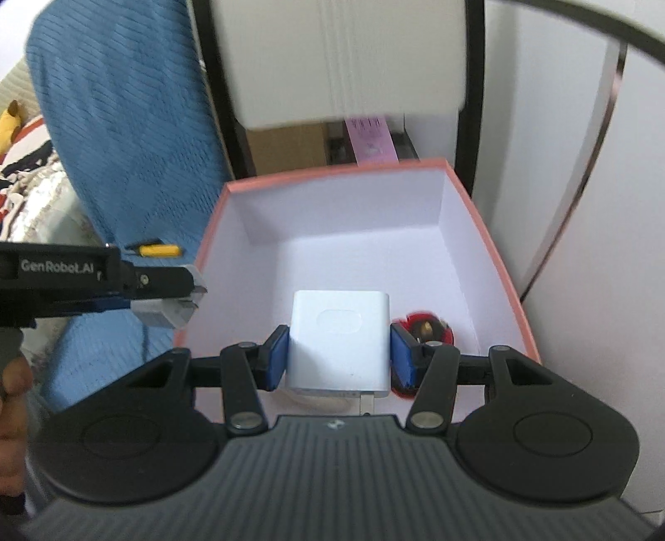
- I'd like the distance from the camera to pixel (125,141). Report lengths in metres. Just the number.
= 0.374
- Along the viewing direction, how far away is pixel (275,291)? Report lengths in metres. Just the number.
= 0.417
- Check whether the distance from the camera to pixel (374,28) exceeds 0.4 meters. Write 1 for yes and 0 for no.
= 0
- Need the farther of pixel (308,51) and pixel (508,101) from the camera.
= pixel (508,101)
